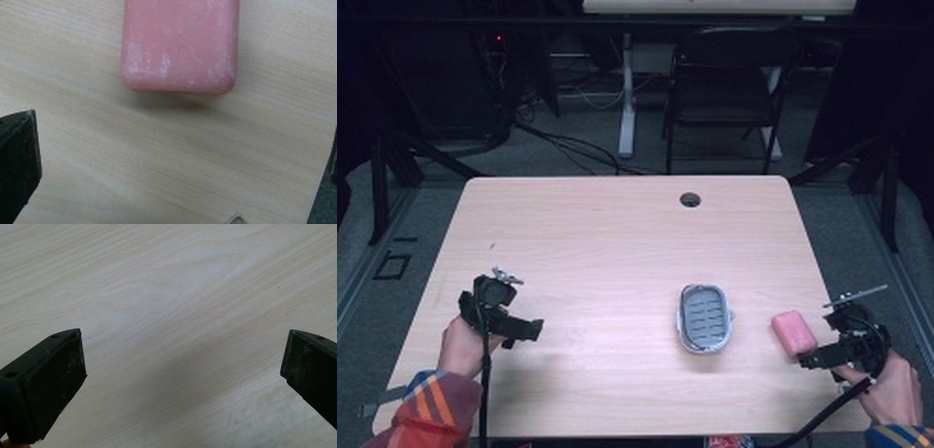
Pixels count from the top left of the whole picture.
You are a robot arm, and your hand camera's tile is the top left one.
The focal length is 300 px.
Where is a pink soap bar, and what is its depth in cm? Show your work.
Position in the image: (182, 12)
Endpoints: (125, 10), (239, 16)
Apparent span = √((239 − 125)² + (16 − 10)²) = 114 px
Physical span ≈ 5.1 cm
Distance = focal length × physical span ÷ apparent span = 300 × 5.1 ÷ 114 = 13.4 cm
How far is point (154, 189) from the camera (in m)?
0.16
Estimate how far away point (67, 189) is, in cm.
16.3
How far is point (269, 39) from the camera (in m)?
0.16
